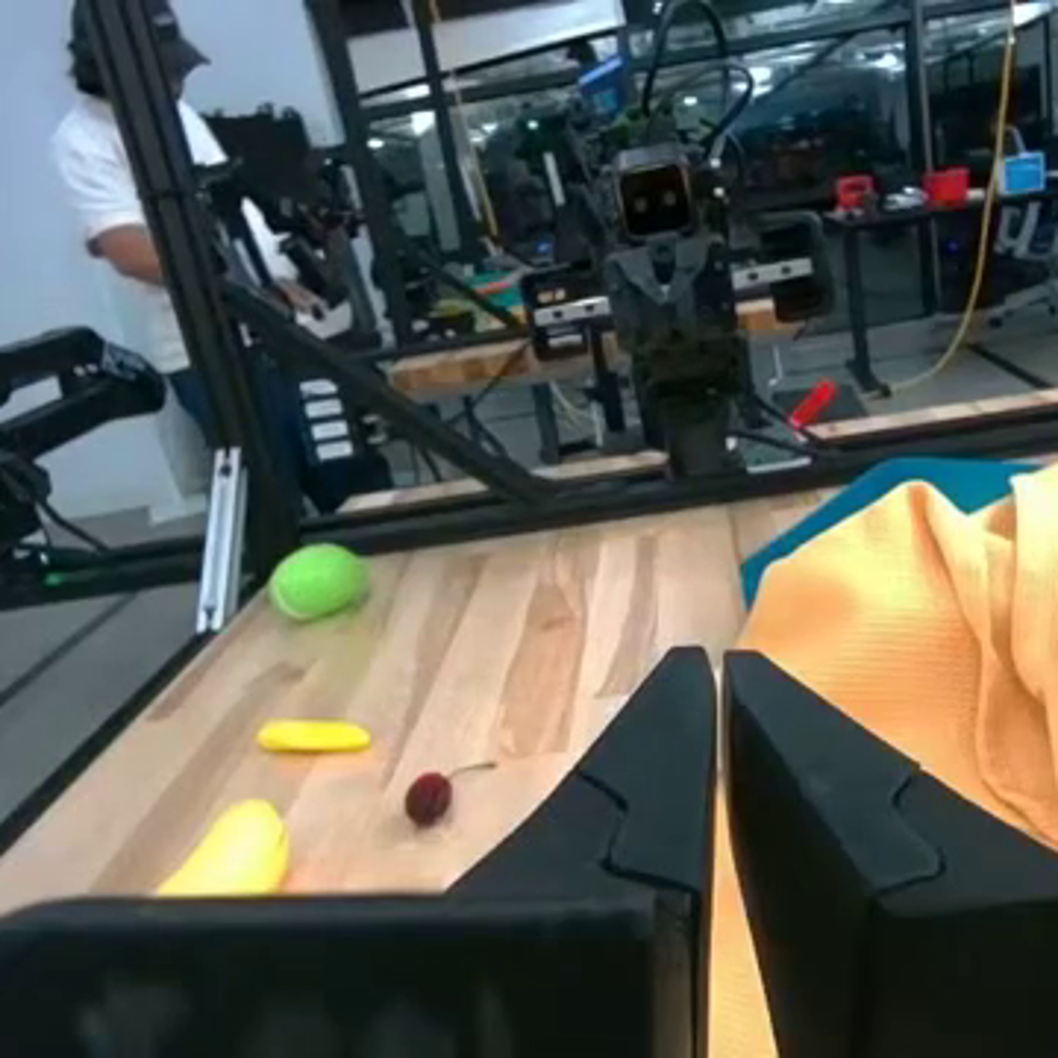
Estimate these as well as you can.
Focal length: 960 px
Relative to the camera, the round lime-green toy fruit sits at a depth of 26 inches.
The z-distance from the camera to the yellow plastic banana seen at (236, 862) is 15 inches.
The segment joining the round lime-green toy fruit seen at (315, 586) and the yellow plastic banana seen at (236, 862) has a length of 12 inches.
